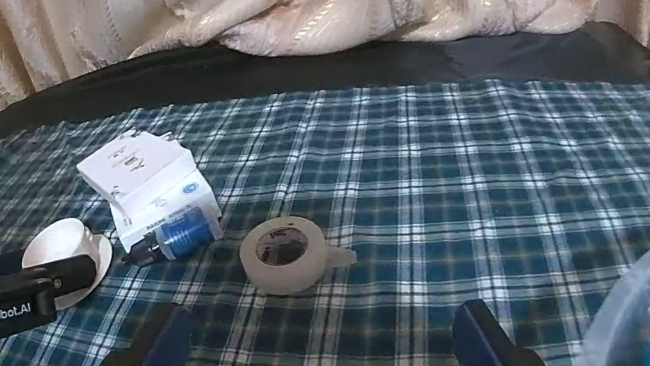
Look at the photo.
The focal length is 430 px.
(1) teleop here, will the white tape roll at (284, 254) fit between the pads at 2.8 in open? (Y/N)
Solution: Y.
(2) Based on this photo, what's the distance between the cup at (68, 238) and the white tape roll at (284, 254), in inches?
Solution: ~5.1 in
